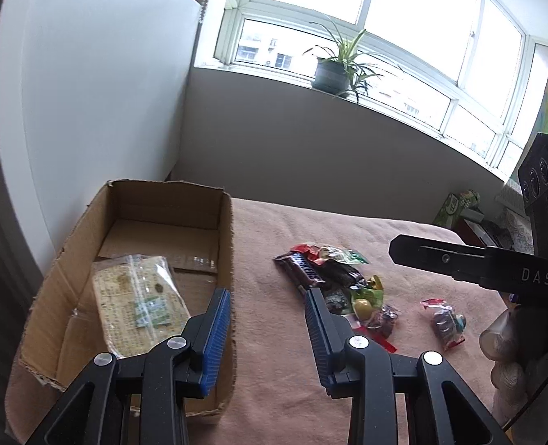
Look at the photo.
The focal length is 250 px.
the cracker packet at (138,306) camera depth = 18.0 centimeters
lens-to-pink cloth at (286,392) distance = 19.3 centimeters
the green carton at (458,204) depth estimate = 87.0 centimeters
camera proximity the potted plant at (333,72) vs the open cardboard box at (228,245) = the open cardboard box
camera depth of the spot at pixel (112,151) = 32.6 centimeters
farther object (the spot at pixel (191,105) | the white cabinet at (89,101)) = the spot at pixel (191,105)
